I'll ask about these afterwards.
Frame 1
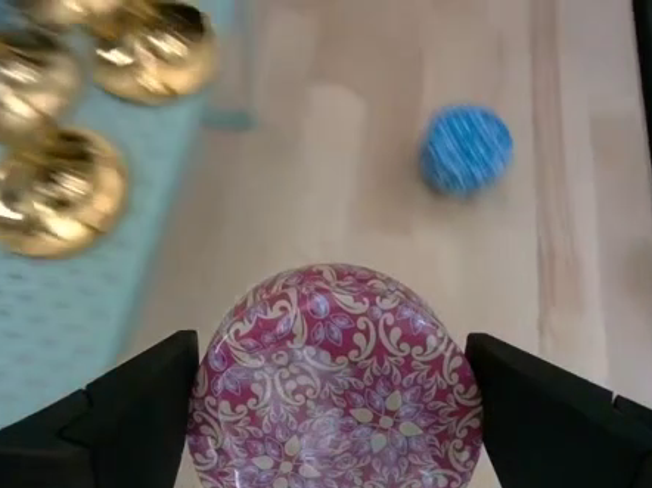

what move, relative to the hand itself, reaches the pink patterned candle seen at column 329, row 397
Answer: I'd say 0.001 meters left, 0.002 meters down and 0.015 meters back.
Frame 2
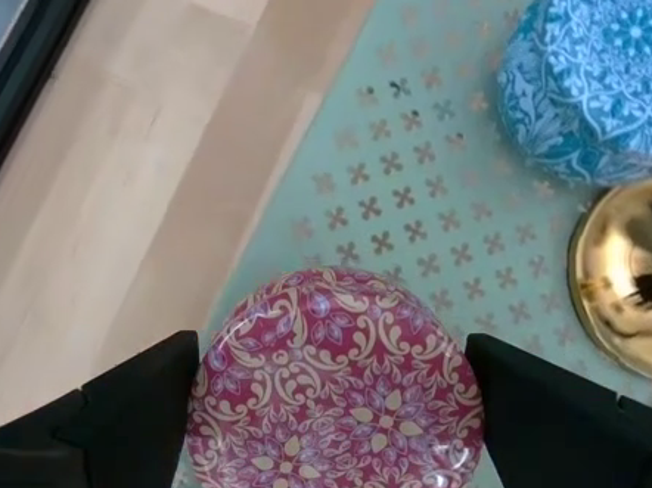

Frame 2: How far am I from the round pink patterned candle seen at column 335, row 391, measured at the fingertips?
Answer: 0.014 meters, roughly.
